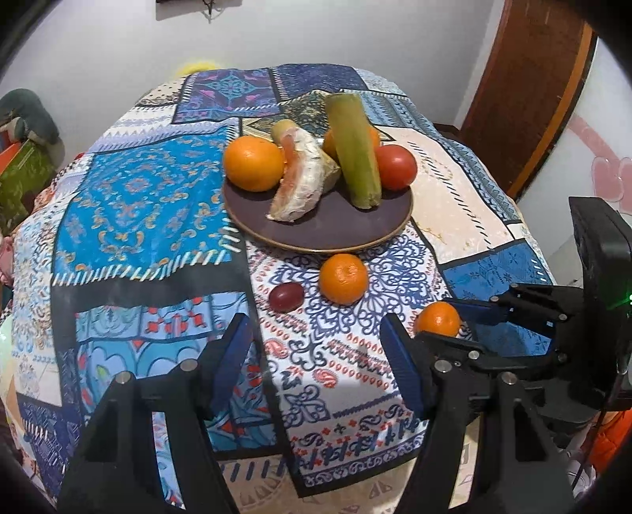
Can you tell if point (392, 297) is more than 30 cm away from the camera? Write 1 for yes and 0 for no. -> 0
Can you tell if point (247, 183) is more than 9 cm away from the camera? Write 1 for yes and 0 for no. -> 1
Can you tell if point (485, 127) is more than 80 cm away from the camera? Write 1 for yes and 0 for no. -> 1
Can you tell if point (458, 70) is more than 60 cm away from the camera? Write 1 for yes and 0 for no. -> 1
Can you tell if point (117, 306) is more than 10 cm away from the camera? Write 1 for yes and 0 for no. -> 1
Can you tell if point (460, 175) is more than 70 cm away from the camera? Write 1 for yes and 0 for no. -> 0
